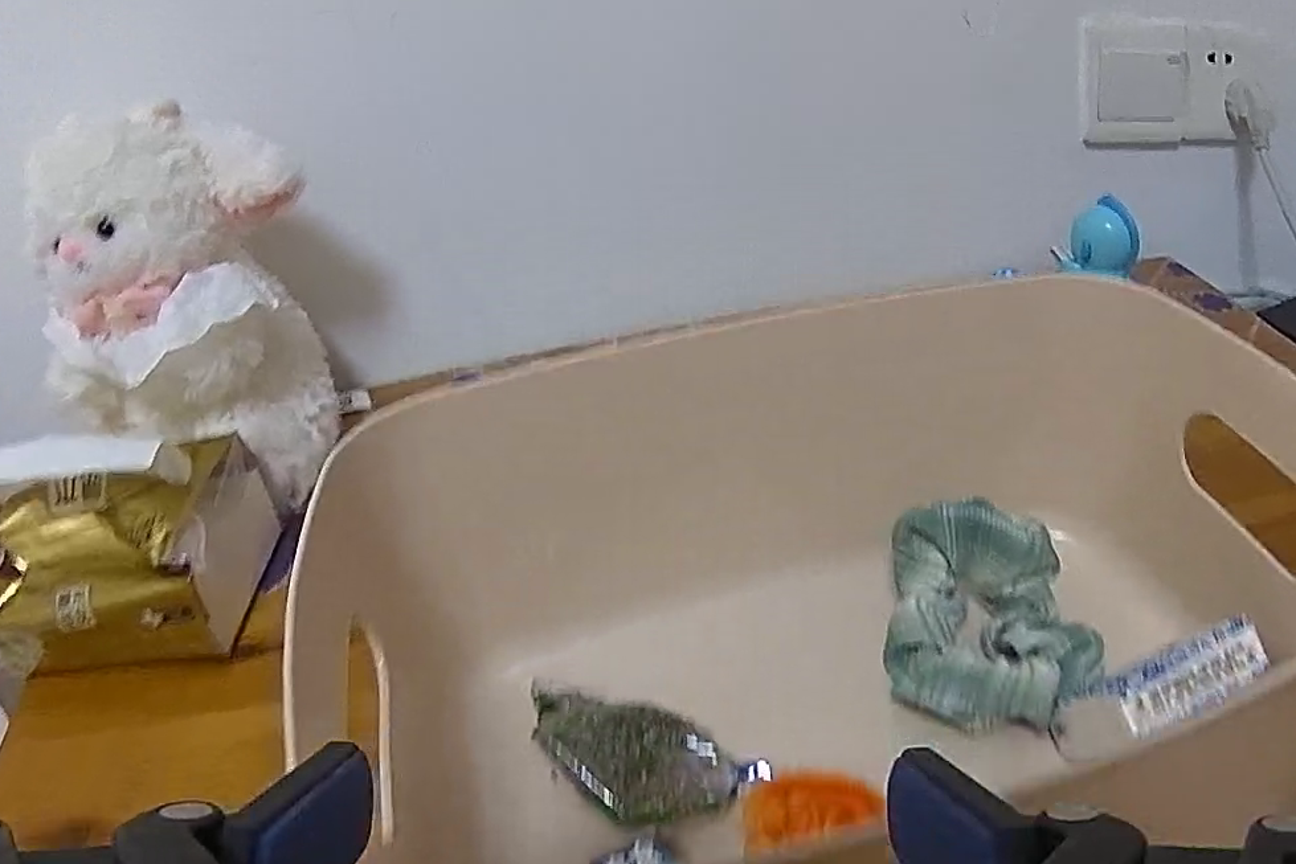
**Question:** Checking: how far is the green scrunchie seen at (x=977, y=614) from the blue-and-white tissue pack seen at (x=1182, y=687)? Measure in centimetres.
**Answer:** About 8.4 cm, straight-line.

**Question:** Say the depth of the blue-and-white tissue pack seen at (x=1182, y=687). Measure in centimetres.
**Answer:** About 25.9 cm from the camera.

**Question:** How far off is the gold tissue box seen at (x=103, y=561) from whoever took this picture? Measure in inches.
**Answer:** 15.1 in or so.

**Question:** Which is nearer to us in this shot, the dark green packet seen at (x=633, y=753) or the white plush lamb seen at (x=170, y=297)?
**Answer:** The dark green packet, by the look of it.

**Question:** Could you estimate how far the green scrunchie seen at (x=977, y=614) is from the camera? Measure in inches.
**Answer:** I'd say 12.9 in.

